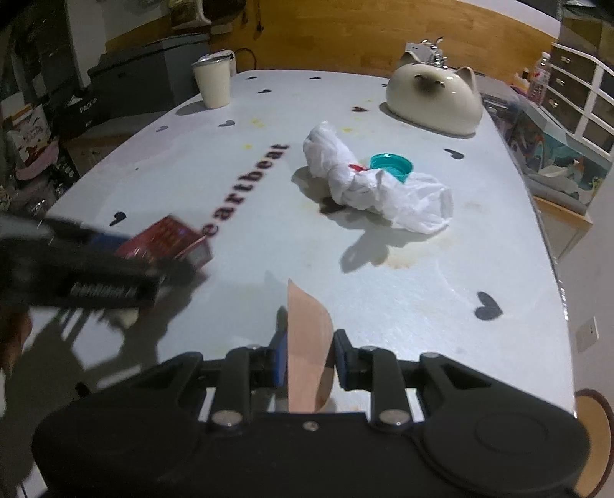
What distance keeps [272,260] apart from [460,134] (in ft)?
1.282

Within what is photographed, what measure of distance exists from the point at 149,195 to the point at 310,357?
0.302 metres

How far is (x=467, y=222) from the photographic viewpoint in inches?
10.34

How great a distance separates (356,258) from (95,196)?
0.381 m

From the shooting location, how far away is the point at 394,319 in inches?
7.80

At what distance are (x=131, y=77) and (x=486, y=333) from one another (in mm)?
1723

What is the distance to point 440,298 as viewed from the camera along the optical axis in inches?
8.17

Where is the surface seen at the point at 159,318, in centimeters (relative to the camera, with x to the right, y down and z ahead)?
(-12.2, 4.2, 20.1)

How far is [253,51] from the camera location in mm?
1153

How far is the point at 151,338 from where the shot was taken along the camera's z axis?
0.622 ft

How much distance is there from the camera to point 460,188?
0.990ft

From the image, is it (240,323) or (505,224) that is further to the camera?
(505,224)

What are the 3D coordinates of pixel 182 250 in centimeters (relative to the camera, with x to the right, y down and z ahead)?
(-8.7, -1.0, 17.5)

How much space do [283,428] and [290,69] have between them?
1.543 metres

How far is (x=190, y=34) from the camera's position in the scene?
98.1 cm

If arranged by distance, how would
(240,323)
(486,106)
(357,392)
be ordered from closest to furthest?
1. (357,392)
2. (240,323)
3. (486,106)

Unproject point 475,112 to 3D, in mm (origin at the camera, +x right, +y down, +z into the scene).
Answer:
(269, -254, 367)

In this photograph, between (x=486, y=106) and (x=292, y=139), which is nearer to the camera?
(x=292, y=139)

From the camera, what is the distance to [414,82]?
0.374 metres

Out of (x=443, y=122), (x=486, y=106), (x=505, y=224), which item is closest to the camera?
(x=505, y=224)

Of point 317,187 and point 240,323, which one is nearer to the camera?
point 240,323

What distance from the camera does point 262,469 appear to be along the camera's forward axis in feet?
0.133

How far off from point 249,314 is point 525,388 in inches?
8.54
